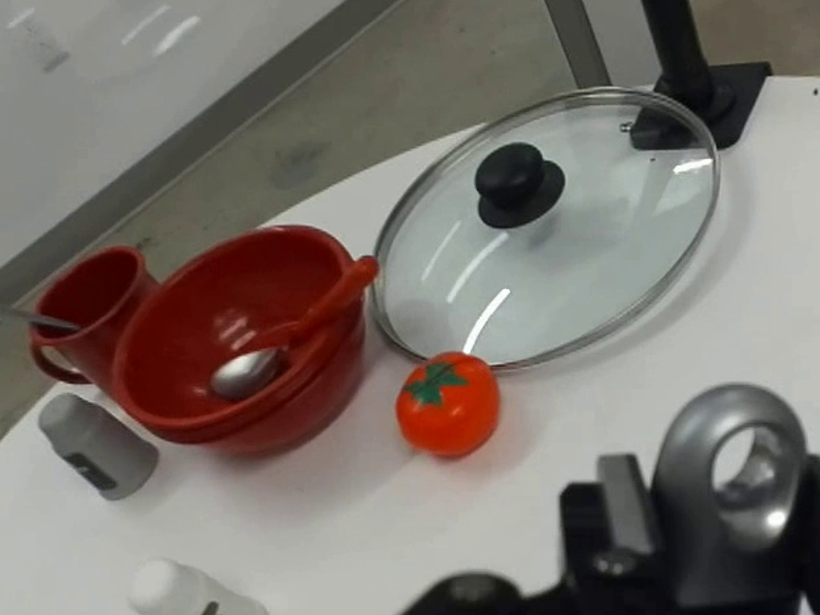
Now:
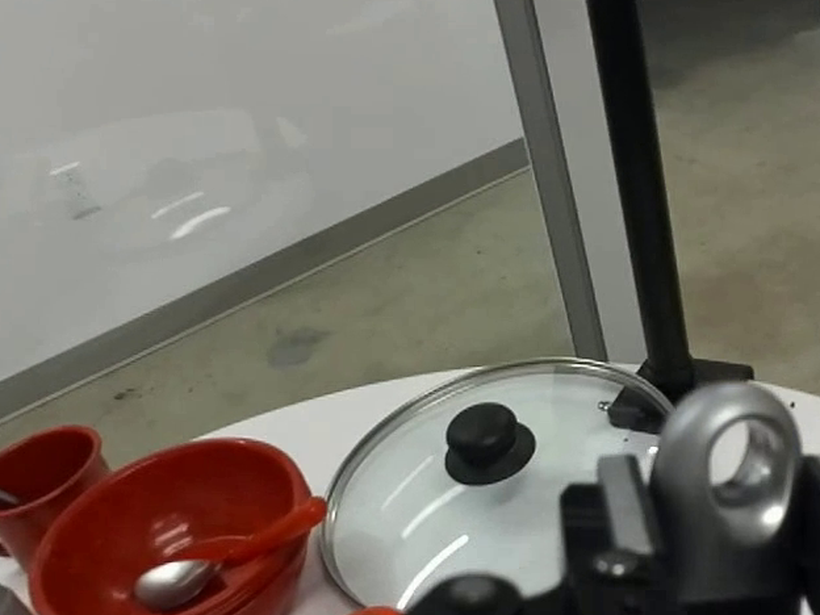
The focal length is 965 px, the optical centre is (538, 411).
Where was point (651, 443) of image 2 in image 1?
[676, 159]
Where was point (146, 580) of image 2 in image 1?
[220, 375]
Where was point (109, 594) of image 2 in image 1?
[190, 391]
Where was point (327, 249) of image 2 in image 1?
[305, 56]
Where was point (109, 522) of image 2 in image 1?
[172, 328]
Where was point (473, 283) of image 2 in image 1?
[461, 64]
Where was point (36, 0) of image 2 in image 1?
out of view
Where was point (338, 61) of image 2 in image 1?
out of view
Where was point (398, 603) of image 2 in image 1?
[461, 353]
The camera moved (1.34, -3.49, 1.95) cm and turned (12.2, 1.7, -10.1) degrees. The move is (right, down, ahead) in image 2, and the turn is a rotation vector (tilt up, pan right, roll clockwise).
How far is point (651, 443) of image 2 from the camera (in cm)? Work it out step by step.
Match in image 1: (676, 159)
Lens distortion: small
With the camera's turn undone = (676, 159) rotated by (-12.2, -1.7, 10.1) degrees = (666, 394)
Disparity in y = 394 - 443 = -49 px
Pixels from centre = 394 - 411 = -17 px
Depth = (focal length * move down - pixels from centre * move ahead) / disparity = (965 * (-3.49) - (-17) * 1.95) / (-49) = (-3367.85 - (-33.15)) / (-49) = -3334.7 / (-49) = 68.1 cm
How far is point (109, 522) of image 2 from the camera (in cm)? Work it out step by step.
Match in image 1: (172, 328)
Lens distortion: small
With the camera's turn undone = (172, 328) rotated by (-12.2, -1.7, 10.1) degrees = (142, 467)
Disparity in y = 467 - 522 = -55 px
Pixels from centre = 467 - 411 = 56 px
Depth = (focal length * move down - pixels from centre * move ahead) / disparity = (965 * (-3.49) - 56 * 1.95) / (-55) = (-3367.85 - 109.2) / (-55) = -3477.05 / (-55) = 63.2 cm
